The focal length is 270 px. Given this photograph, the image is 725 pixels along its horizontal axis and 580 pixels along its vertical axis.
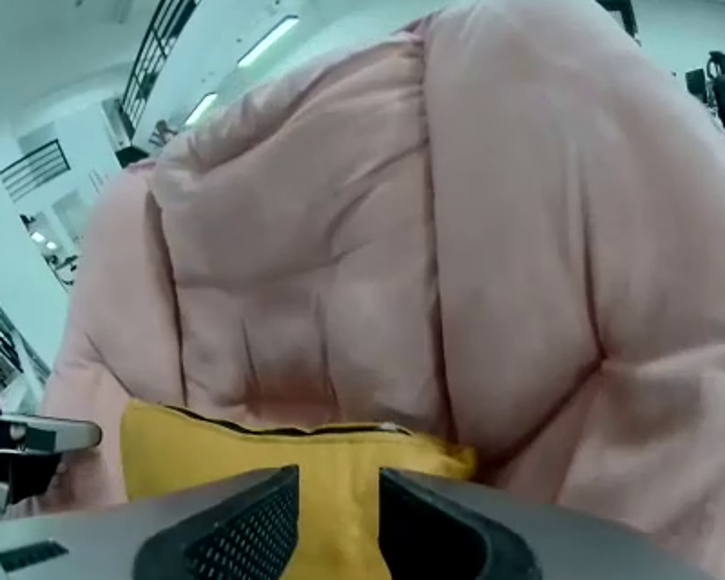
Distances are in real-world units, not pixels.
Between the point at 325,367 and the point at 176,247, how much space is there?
0.242m

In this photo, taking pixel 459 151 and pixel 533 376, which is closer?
pixel 533 376

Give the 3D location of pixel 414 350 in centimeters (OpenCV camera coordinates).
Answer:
(4.0, 4.6, 20.5)

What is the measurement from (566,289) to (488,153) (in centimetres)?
9.4

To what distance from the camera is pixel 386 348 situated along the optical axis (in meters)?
0.214

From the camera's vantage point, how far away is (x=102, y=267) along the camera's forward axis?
0.279 metres

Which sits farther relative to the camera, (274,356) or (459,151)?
(274,356)

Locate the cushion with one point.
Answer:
[303, 463]

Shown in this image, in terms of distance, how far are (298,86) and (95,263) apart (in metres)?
0.341

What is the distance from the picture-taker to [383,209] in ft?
0.734

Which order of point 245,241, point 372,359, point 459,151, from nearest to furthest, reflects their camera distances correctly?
point 459,151 → point 372,359 → point 245,241

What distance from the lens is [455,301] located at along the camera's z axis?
0.186 metres

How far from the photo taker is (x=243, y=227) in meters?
0.260

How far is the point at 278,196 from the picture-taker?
0.241 meters

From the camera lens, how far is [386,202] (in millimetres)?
223

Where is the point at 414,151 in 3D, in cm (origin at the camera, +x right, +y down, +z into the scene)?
(4.3, -11.4, 21.7)

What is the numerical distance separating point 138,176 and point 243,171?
24.3cm

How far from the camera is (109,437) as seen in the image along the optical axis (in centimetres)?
22.2
